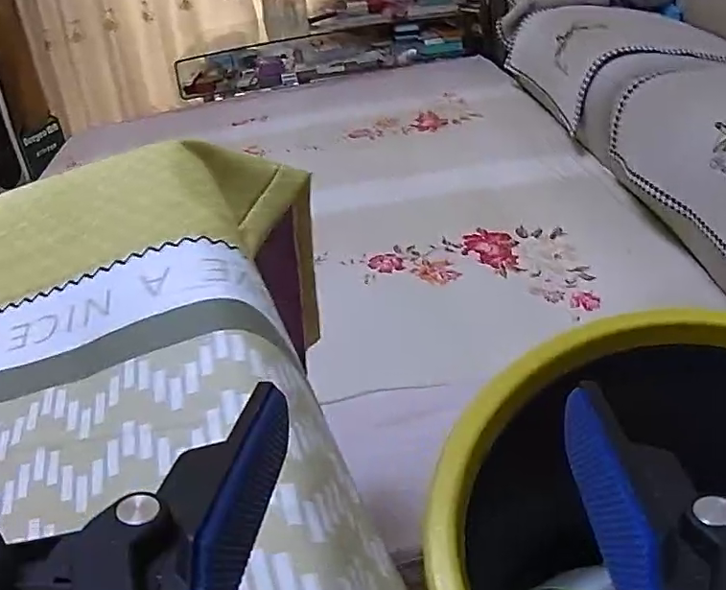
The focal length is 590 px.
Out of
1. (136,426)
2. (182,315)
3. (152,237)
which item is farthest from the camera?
(152,237)

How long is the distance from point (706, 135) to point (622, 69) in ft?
1.29

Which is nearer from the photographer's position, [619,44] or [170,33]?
[619,44]

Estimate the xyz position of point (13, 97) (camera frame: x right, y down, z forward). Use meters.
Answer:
(-1.594, -0.839, 2.207)

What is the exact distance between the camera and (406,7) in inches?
87.76

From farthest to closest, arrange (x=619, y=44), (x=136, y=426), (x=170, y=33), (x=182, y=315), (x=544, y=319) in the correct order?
(x=170, y=33) > (x=619, y=44) > (x=544, y=319) > (x=182, y=315) > (x=136, y=426)

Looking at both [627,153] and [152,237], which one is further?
[627,153]

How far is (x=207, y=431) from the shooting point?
20.6 centimetres

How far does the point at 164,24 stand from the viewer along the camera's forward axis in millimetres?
2419

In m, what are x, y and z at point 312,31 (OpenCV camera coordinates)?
(-0.236, -1.114, 2.333)

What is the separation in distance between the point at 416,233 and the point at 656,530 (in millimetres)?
1195

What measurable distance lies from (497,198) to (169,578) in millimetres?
1319

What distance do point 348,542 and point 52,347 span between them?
0.17m

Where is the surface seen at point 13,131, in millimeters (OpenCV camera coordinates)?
(-1568, -679, 2214)

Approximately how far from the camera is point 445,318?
3.350 feet

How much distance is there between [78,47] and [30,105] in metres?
0.35

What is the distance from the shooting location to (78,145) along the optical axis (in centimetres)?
224.2

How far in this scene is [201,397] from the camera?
0.22m

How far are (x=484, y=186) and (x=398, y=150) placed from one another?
33.7 centimetres

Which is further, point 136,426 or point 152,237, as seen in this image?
point 152,237

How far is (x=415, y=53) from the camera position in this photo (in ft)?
7.26

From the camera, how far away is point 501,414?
0.25 m

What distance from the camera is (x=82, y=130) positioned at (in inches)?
93.54
